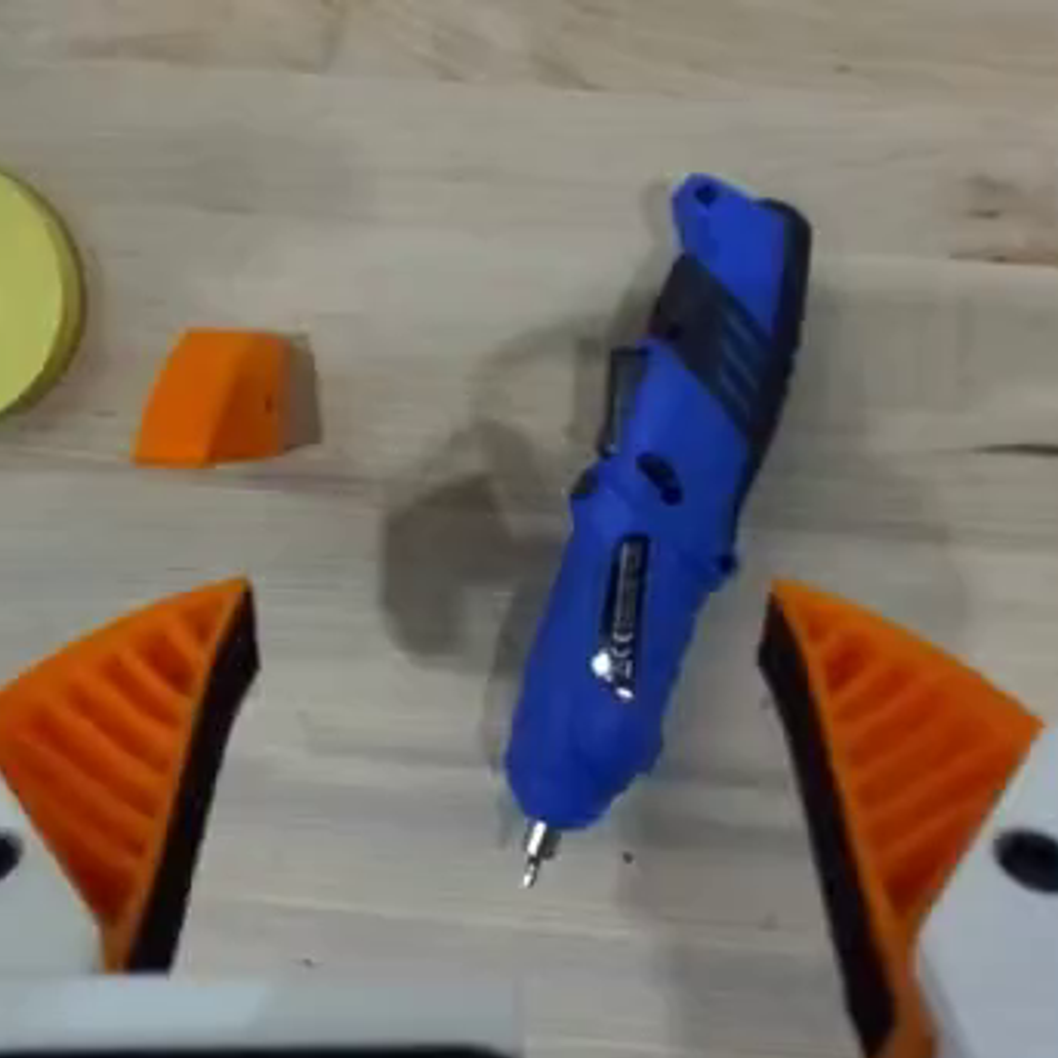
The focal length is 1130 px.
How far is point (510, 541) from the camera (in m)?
0.383
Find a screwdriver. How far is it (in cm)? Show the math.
Location: (664, 630)
Edges: (561, 835), (752, 197)
Apparent span = √((752 − 561)² + (835 − 197)²) = 666 px
Actual span ≈ 20.3 cm
Distance = focal length × actual span ÷ apparent span = 1130 × 20.3 ÷ 666 = 34.4 cm
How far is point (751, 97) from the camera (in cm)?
36.2
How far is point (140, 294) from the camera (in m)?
0.380
